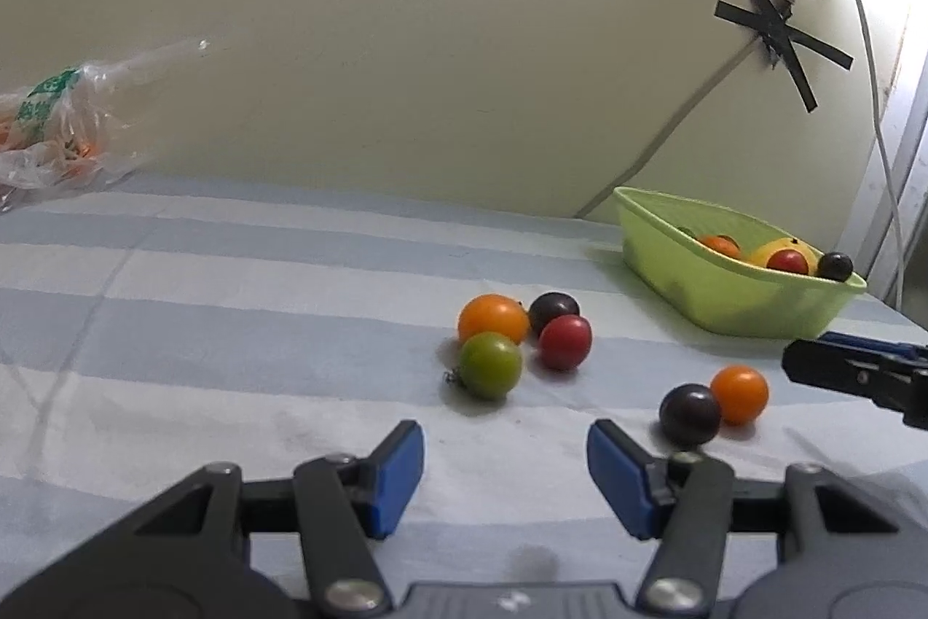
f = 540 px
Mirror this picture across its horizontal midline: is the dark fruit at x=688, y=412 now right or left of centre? right
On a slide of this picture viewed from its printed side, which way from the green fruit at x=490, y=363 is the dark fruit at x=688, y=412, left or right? right
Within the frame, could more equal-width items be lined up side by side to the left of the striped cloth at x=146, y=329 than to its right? no
